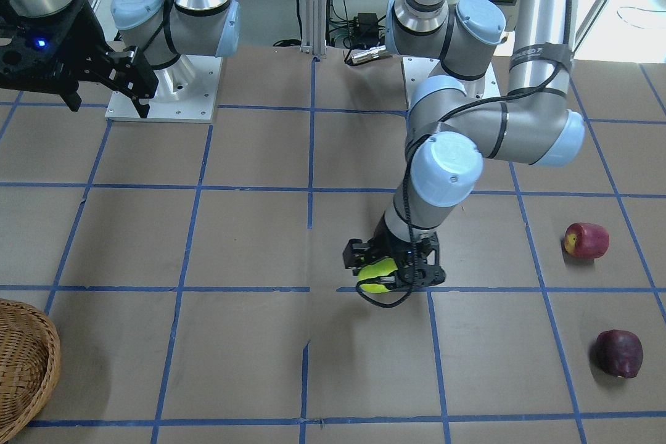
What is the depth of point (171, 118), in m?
1.04
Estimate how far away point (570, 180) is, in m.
1.02
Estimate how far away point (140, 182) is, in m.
0.96
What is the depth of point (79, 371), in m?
0.76
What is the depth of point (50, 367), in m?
0.70
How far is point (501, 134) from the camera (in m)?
0.55
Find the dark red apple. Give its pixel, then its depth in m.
(620, 352), 0.750 m
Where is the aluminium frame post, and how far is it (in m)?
(312, 12), 1.090 m
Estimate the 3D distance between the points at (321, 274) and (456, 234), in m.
0.31
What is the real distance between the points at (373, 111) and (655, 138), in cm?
72.2
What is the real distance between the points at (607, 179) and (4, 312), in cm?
128.1
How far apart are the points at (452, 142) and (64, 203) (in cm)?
84.3
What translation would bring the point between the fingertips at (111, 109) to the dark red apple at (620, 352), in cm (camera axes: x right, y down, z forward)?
79.7, 37.8, 17.0
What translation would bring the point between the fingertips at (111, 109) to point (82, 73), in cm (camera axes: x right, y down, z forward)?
1.4, -1.8, -8.7
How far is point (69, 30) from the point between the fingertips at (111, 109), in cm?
15.7
